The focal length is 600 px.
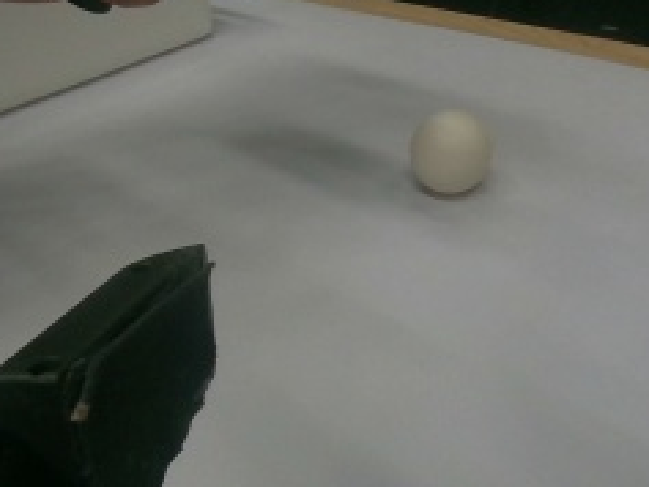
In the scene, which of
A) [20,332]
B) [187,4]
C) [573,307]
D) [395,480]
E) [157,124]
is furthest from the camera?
[187,4]

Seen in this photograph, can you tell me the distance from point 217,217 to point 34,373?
241 mm

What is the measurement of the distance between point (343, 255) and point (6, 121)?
0.933ft

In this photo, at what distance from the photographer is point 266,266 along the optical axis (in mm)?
266

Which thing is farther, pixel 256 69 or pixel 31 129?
pixel 256 69

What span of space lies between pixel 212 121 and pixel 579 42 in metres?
0.319

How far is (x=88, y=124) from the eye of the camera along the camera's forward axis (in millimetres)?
410

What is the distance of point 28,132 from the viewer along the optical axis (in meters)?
0.410

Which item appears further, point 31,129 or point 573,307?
point 31,129

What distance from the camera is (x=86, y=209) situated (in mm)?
325

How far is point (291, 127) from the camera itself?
372 mm

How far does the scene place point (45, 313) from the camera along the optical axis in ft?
0.863

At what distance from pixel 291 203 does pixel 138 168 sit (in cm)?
10.5

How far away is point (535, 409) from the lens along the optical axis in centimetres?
18.8

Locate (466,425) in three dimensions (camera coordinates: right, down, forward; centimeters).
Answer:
(4.6, 5.9, 18.7)

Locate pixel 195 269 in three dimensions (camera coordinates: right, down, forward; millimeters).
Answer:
(-18, 4, 88)

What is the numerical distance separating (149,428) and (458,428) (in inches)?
5.27

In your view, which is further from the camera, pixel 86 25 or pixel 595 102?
pixel 86 25

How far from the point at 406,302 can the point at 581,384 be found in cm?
7.4

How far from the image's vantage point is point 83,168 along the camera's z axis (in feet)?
1.188

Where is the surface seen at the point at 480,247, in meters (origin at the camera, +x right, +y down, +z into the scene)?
(0.069, 0.002, 0.256)

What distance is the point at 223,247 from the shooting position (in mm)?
282

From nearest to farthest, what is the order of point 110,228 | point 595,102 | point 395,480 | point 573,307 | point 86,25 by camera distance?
point 395,480
point 573,307
point 110,228
point 595,102
point 86,25
